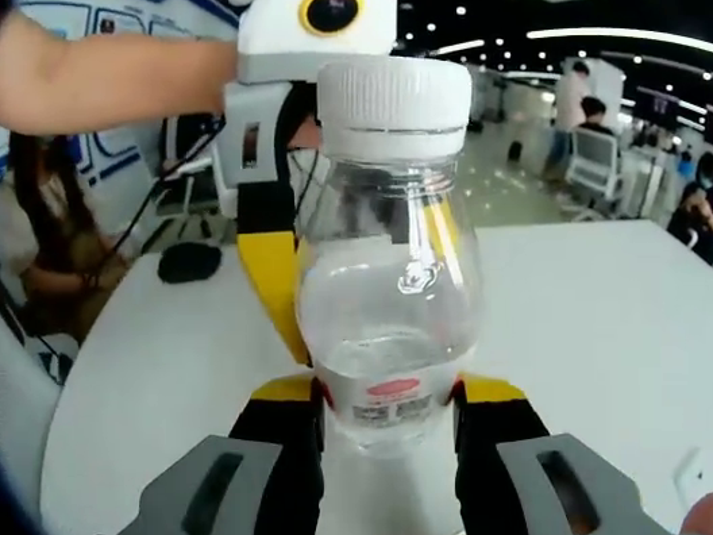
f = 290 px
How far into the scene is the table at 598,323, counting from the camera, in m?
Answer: 0.234 m
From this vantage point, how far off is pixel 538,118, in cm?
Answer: 295.7 cm
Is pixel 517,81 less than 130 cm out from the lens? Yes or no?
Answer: no
